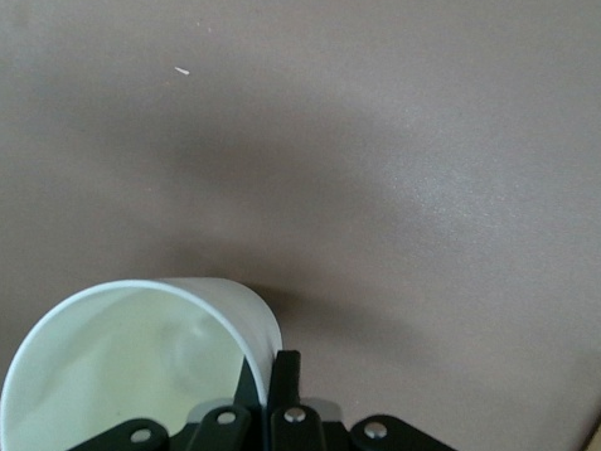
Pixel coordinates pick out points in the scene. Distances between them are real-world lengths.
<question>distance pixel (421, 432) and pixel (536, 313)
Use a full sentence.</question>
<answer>Pixel (421, 432) and pixel (536, 313) are 121 mm apart.</answer>
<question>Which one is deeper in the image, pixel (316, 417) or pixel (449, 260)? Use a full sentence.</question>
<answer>Of pixel (449, 260) and pixel (316, 417), the more distant from the viewpoint is pixel (449, 260).</answer>
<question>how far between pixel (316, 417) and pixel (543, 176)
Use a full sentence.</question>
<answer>From pixel (316, 417) to pixel (543, 176) it is 143 mm.</answer>
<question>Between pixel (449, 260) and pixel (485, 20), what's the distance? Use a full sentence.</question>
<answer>The real-world distance between pixel (449, 260) and pixel (485, 20) is approximately 100 mm.</answer>
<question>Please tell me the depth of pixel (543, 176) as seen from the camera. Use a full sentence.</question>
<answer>The distance between the camera and pixel (543, 176) comes out to 200 mm.</answer>
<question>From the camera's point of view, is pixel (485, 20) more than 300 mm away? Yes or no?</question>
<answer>No.</answer>
